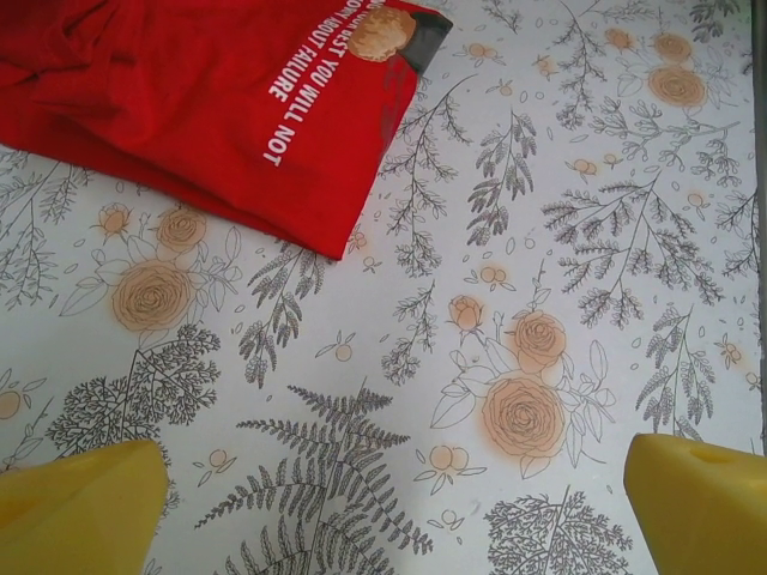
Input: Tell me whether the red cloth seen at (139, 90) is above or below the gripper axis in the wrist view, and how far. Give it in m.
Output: 0.060 up
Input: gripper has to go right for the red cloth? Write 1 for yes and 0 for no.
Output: 0
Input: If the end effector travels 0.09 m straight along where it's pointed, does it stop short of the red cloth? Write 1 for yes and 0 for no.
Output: 1
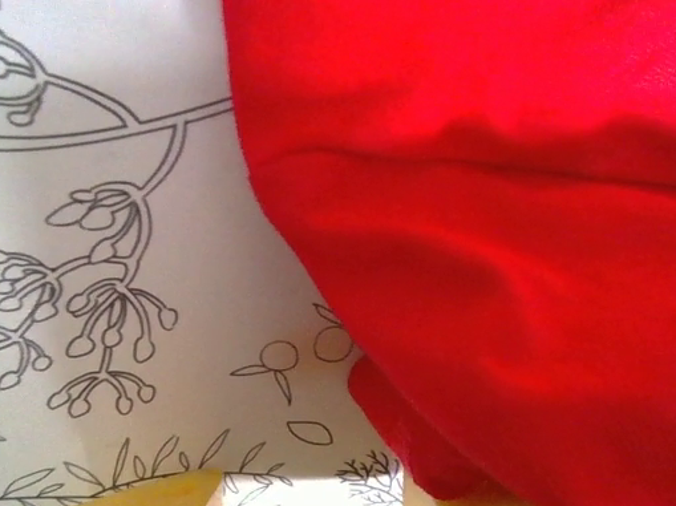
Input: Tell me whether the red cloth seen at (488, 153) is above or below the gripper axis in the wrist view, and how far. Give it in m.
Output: 0.058 up
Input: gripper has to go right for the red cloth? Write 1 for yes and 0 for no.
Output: 1
